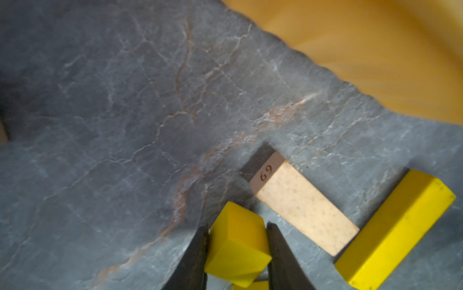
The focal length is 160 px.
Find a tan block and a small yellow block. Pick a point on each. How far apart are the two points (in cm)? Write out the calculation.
Tan block: pixel (303, 203), depth ≈ 9.3 cm
Small yellow block: pixel (238, 243), depth ≈ 7.1 cm
Gap across the image ≈ 3.9 cm
Depth gap = 9.3 - 7.1 = 2.2 cm
Straight-line distance = √(gap across the image² + depth gap²) = √(3.9² + 2.2²) = 4.5 cm
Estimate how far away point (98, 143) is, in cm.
8.2
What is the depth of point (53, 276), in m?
0.10
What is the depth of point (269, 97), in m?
0.09
